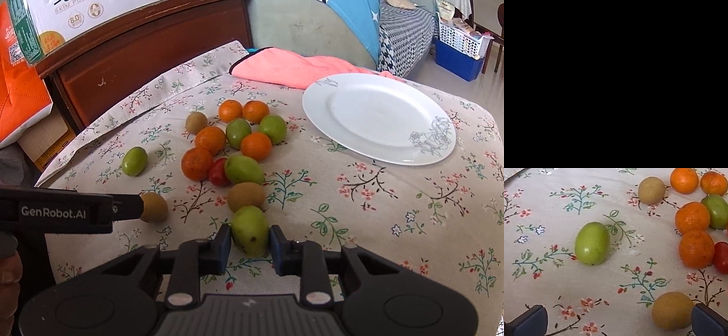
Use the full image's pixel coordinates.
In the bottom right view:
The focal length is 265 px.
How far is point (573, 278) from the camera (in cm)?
20.5
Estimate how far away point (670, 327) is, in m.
0.172
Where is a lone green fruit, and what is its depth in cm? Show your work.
Pixel: (592, 243)
Edge pixels: (592, 222), (592, 265)
Apparent size = 265 − 222 = 43 px
Physical size ≈ 3.4 cm
Distance = focal length × physical size ÷ apparent size = 265 × 3.4 ÷ 43 = 21.0 cm
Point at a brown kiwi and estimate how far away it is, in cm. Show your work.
Pixel: (672, 309)
Edge pixels: (673, 291), (673, 330)
Apparent size = 330 − 291 = 39 px
Physical size ≈ 2.7 cm
Distance = focal length × physical size ÷ apparent size = 265 × 2.7 ÷ 39 = 18.3 cm
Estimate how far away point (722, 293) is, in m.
0.205
